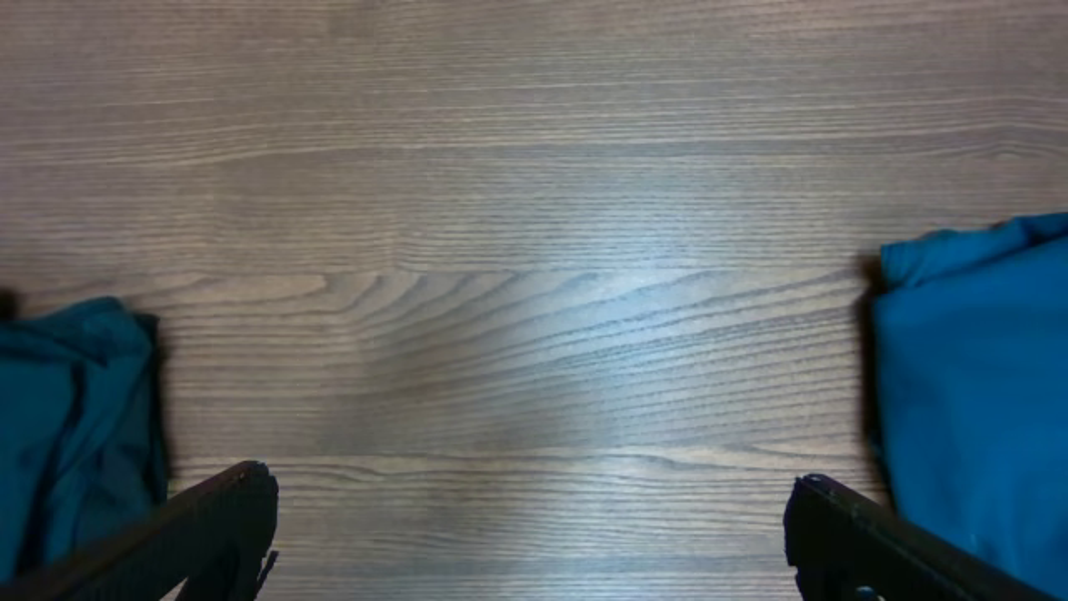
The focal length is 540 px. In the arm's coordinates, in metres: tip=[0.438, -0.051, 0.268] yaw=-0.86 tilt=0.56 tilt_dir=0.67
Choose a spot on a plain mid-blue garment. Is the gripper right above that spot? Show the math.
Plain mid-blue garment: at (970, 316)
Spot straight below the gripper: (522, 392)
Error right in the image ≈ 0.290 m
Error up in the image ≈ 0.053 m
Image right, in the arm's axes = (cos(yaw), sin(yaw)) = (cos(-0.86), sin(-0.86)) = (0.652, -0.758)
Image up, in the arm's axes = (-sin(yaw), cos(yaw)) = (0.758, 0.652)
Move = error right × image right + error up × image up = 0.290 × (0.652, -0.758) + 0.053 × (0.758, 0.652) = (0.229, -0.185) m
New position = tip + move = (0.438, -0.051) + (0.229, -0.185) = (0.667, -0.236) m
Length of the move = √(0.229² + (-0.185)²) = 0.294 m
Lined up (within 0.02 m)? 0.294 ≥ 0.02, so no
